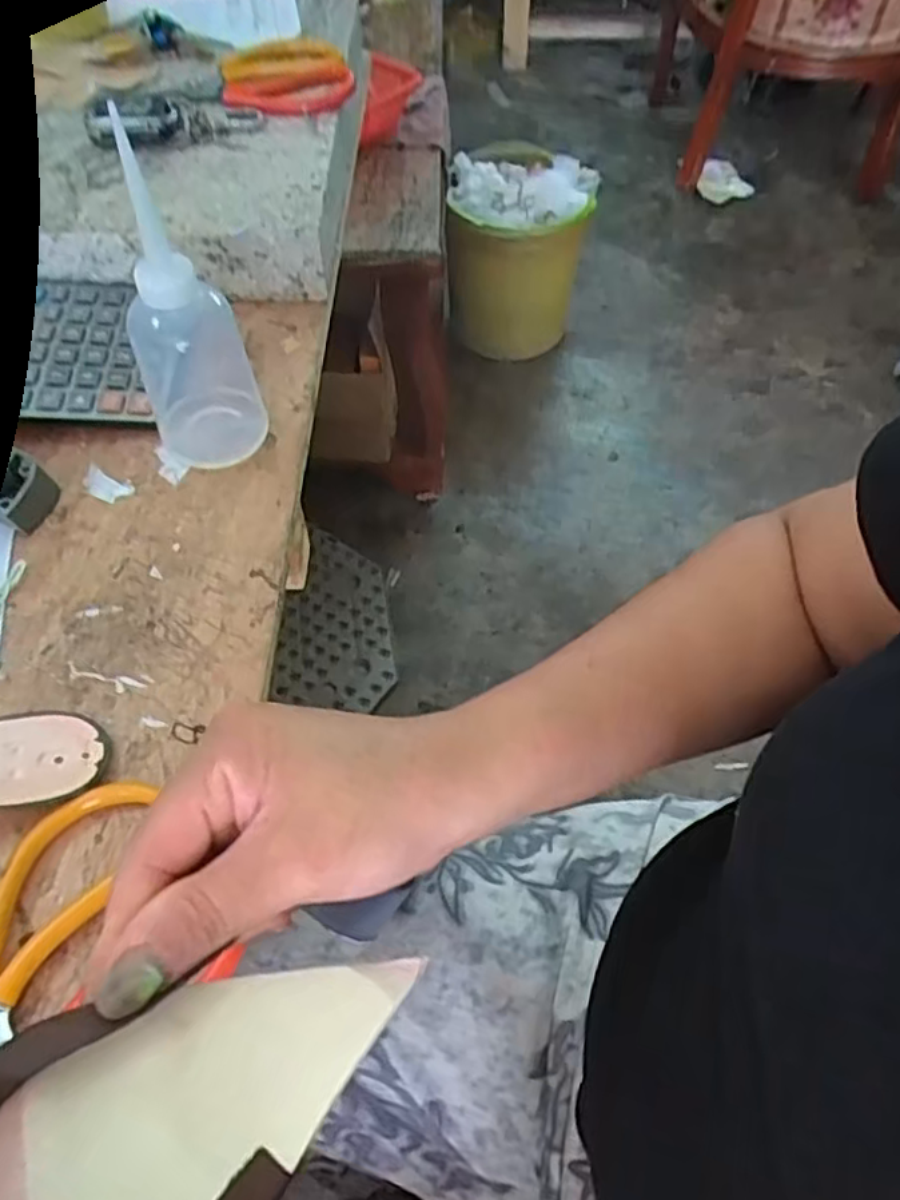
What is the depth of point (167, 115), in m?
0.605
